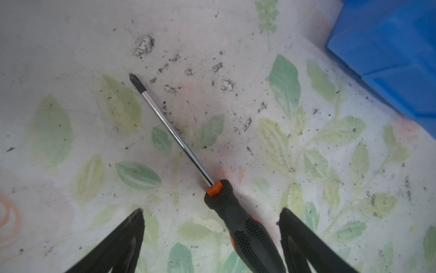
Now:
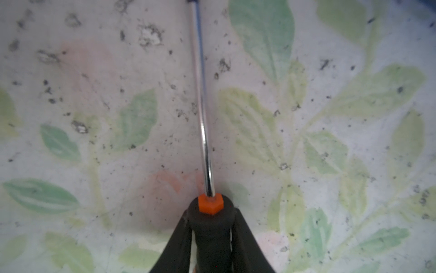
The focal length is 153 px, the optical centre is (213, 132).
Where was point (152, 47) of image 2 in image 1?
[227, 91]
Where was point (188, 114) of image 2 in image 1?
[240, 131]
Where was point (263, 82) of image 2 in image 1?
[283, 117]
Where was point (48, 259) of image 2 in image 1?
hidden
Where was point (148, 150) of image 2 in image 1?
[213, 151]
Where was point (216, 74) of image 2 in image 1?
[258, 109]
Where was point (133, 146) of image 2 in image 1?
[205, 147]
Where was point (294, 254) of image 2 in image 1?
hidden
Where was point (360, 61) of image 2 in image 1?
[333, 112]
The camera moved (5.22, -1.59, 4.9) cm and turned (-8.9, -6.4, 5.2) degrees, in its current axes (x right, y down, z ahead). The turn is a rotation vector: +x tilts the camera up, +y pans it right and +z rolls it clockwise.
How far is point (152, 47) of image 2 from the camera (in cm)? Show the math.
In image 1: (227, 91)
Lens distortion: small, but non-square pixels can throw off triangulation
Depth ≈ 7.4 cm
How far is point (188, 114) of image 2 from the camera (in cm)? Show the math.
In image 1: (240, 131)
Lens distortion: small
With the camera's turn undone = (240, 131) rotated by (8.9, 6.4, -5.2) degrees = (257, 103)
Shift in x = 257 − 188 = 69 px
Pixels from centre = 257 − 213 = 44 px
Depth = (focal length × move right − pixels from centre × move ahead) / shift = (153 × 5.22 − 44 × 4.9) / 69 = (798.66 − 215.6) / 69 = 583.06 / 69 = 8.5 cm
